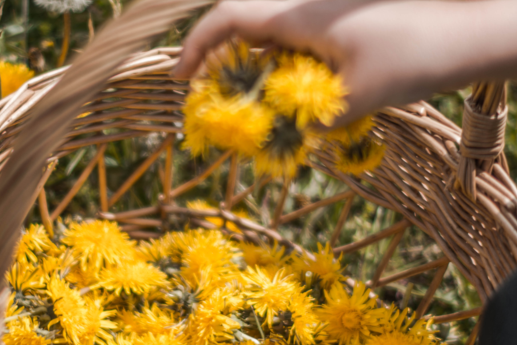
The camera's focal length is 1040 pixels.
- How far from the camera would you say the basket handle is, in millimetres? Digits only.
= 482
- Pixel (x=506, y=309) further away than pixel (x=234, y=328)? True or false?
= False.
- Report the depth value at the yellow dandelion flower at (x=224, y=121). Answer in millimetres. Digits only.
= 466
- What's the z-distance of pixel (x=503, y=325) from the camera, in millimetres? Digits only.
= 527
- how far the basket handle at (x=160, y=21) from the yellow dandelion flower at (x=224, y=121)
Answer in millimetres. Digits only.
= 58
